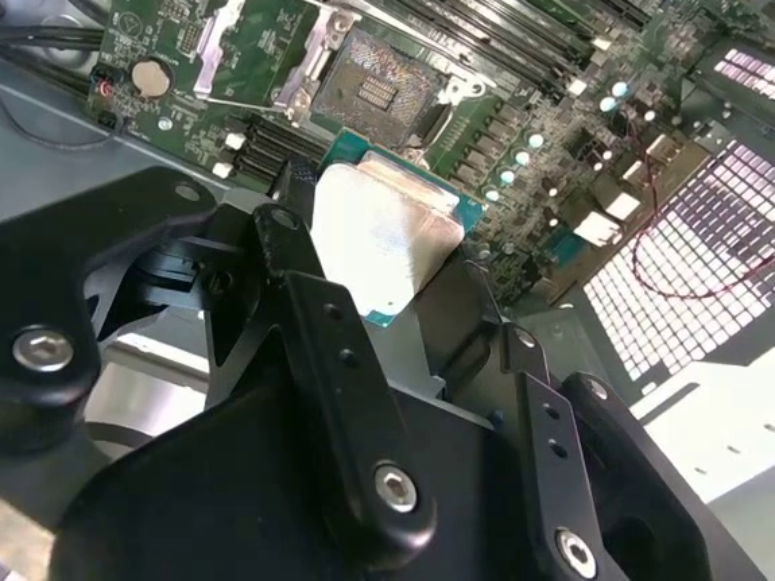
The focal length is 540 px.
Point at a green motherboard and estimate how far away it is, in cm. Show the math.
Position in the image: (515, 62)
Endpoints: (96, 118), (678, 118)
Span in the image = 678 − 96 = 582 px
Physical span ≈ 32.4 cm
Depth = focal length × physical span ÷ span in the image = 540 × 32.4 ÷ 582 = 30.1 cm
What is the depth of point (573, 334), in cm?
30.2
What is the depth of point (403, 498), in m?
0.062
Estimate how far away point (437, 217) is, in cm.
14.1
